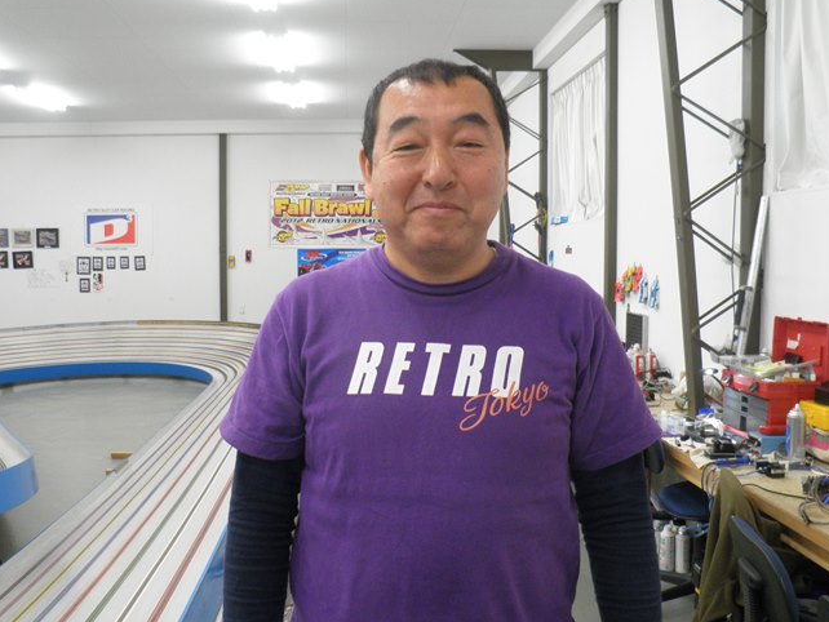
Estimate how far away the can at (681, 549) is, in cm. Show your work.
Edge pixels: (683, 525), (682, 574)
Physical span ≈ 21.8 cm
Span in pixels = √((683 − 682)² + (574 − 525)²) = 49 px
Focal length ≈ 830 px
Distance = focal length × physical span / span in pixels = 830 × 21.8 / 49 = 369.3 cm
